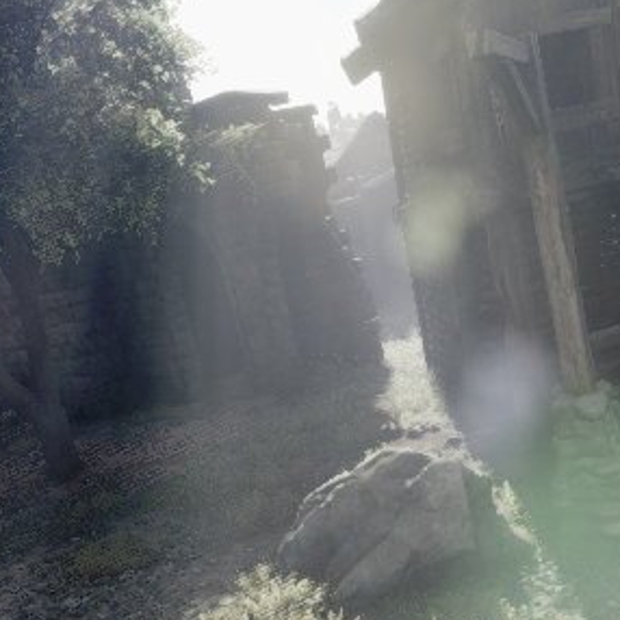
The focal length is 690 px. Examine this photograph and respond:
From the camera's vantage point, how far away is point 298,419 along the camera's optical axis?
13.1 m

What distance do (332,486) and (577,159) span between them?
509 centimetres

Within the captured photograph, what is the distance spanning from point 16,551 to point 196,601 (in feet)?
11.3

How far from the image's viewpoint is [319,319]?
1952 cm

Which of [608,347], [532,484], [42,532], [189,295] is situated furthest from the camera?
[189,295]

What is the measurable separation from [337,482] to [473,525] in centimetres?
150

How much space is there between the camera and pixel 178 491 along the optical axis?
1041cm

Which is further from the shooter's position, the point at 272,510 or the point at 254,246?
the point at 254,246

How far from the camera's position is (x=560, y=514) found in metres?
6.89

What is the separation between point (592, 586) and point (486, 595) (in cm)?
105

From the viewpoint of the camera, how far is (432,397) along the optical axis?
1258 cm

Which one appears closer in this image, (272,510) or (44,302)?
(272,510)

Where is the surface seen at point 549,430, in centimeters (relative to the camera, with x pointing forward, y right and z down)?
(870, 316, 159)

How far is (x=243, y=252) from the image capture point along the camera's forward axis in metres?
16.3

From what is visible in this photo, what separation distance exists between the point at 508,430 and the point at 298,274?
33.2 ft

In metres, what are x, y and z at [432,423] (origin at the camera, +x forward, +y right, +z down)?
(11.41, 2.08, 1.89)

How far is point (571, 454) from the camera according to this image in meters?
6.73

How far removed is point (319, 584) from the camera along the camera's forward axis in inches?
263

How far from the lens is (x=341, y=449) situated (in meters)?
11.5

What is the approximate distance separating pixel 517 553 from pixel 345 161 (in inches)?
1147

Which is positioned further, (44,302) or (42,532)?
(44,302)

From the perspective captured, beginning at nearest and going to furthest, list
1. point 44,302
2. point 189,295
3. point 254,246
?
point 254,246
point 44,302
point 189,295

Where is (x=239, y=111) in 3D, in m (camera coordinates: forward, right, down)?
(15.41, -1.36, -4.24)
